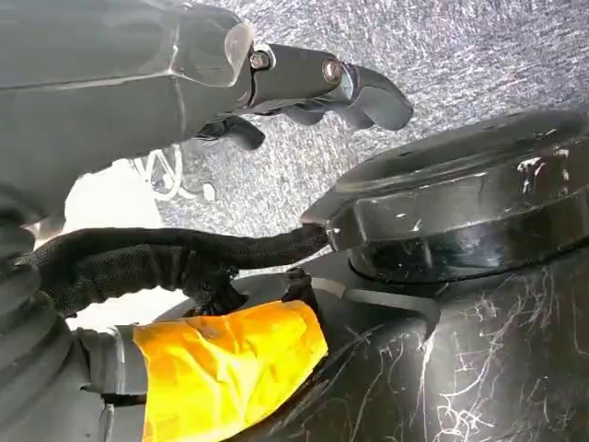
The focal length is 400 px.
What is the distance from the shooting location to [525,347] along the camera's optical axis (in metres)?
0.107

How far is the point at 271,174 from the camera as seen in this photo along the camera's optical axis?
845 mm

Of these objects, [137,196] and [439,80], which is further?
[137,196]

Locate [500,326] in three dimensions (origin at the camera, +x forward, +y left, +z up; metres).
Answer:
(0.106, -0.057, -0.029)

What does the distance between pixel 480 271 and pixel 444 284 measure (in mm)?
11

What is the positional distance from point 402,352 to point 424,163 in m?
0.057

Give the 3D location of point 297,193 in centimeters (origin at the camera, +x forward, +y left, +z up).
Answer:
(81.4, -0.7, 5.6)

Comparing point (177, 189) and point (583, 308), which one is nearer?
point (583, 308)

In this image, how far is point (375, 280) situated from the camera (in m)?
0.141

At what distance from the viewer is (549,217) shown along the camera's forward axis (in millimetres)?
110

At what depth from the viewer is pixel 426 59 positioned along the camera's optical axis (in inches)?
21.90

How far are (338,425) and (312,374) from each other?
1.4cm

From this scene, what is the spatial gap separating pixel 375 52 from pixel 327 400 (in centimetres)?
60.1

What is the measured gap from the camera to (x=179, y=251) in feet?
0.452

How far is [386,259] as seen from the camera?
0.436 feet

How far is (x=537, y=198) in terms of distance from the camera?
0.349 ft

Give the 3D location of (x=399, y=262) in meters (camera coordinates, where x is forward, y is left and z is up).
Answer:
(0.129, -0.035, -0.014)

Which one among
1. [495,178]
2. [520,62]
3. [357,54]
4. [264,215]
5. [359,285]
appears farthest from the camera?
[264,215]

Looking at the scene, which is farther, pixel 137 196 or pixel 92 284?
pixel 137 196

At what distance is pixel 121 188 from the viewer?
1.073 meters

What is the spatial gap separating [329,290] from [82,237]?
0.089 m

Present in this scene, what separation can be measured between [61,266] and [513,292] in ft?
0.443

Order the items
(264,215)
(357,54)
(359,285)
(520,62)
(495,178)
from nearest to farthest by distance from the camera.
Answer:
(495,178) → (359,285) → (520,62) → (357,54) → (264,215)
